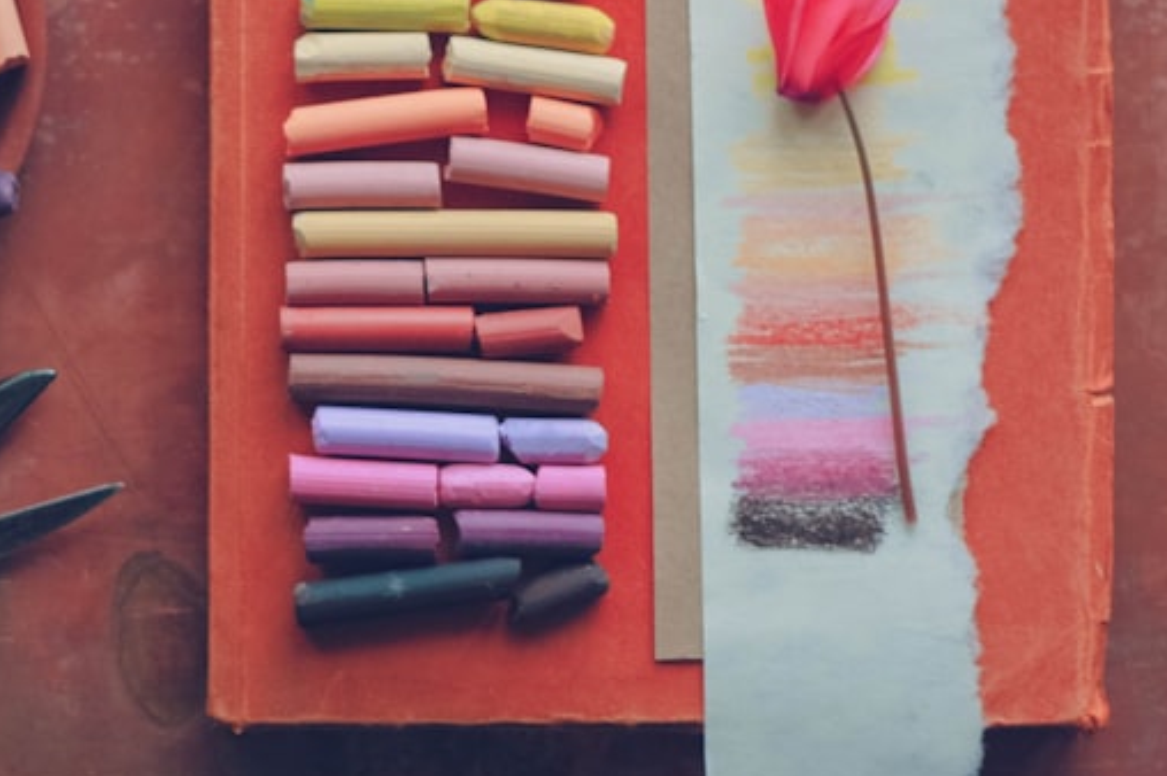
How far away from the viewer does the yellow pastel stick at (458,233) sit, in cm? 54.4 cm
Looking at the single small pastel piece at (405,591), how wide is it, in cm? 1.0 cm
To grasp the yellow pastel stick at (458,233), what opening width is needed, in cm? 1.0 cm
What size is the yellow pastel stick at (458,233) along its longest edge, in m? 0.069 m
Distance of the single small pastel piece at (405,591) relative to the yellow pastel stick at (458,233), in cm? 7.7 cm
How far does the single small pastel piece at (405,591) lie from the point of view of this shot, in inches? 21.3 in
